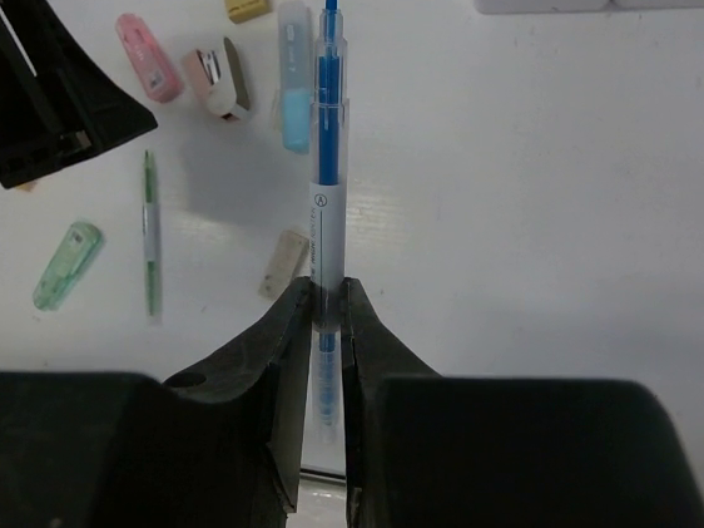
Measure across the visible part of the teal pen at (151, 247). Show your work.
True span ≈ 13.9 cm
Edge pixels: (149, 151), (153, 317)
Span in the image = √((153 - 149)² + (317 - 151)²) = 166 px
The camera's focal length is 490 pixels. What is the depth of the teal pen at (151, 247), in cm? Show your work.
Distance = focal length × true span / span in the image = 490 × 13.9 / 166 = 41.0 cm
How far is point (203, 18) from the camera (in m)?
0.41
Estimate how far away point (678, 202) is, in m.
0.32
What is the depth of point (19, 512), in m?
0.03
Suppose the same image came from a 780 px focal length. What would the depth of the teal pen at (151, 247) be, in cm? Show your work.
Distance = focal length × true span / span in the image = 780 × 13.9 / 166 = 65.3 cm
